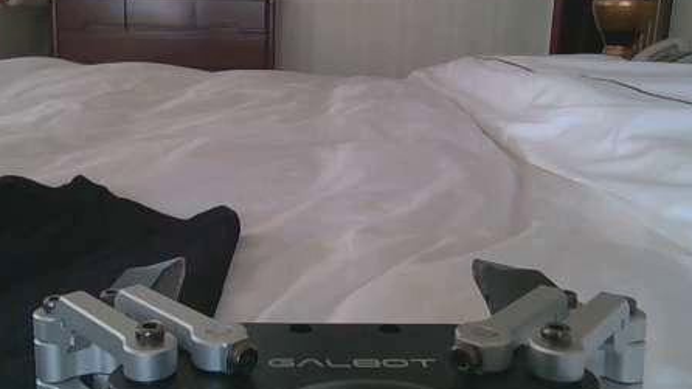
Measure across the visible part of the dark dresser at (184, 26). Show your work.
True size ≈ 112.2 cm
Edge pixels: (54, 23), (276, 29)
Size in pixels = √((276 - 54)² + (29 - 23)²) = 222 px
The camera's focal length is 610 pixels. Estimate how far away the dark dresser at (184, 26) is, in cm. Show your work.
Distance = focal length · true size / size in pixels = 610 · 112.2 / 222 = 308.3 cm
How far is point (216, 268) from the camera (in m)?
0.392
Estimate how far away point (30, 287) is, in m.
0.366
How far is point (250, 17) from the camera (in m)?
3.018
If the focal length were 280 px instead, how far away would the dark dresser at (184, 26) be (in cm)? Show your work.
Distance = focal length · true size / size in pixels = 280 · 112.2 / 222 = 141.5 cm
